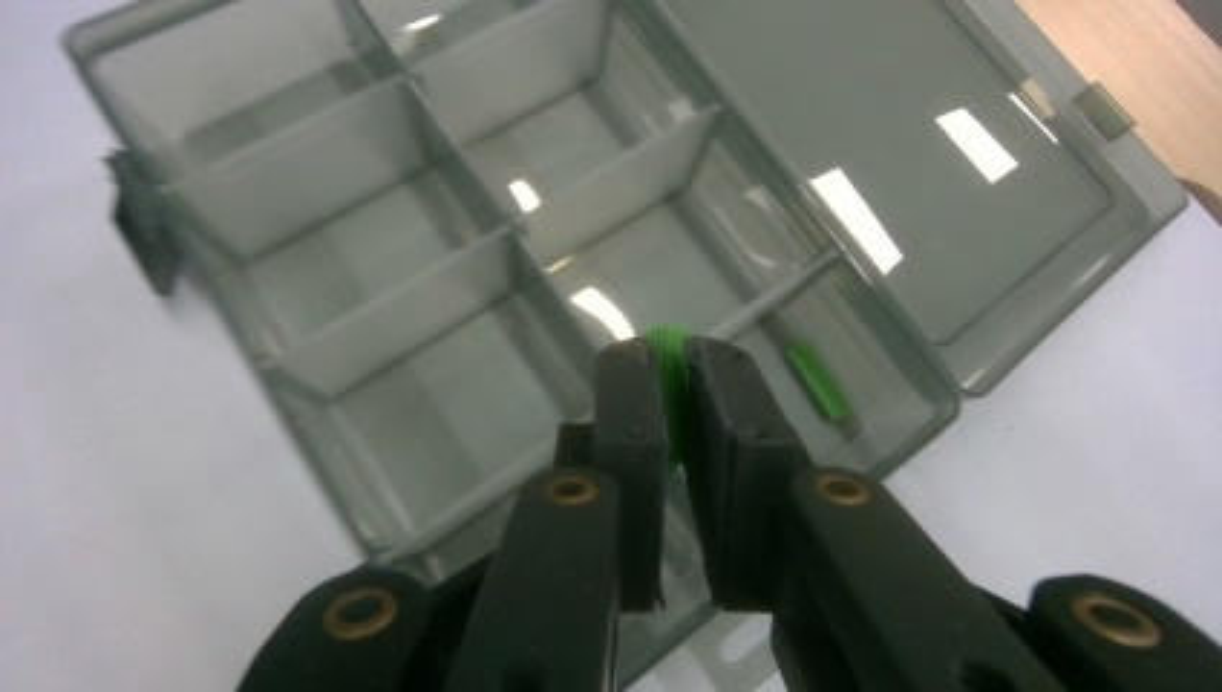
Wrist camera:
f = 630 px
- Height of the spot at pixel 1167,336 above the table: 0.0 centimetres
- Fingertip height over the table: 6.8 centimetres
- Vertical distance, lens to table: 17.8 centimetres
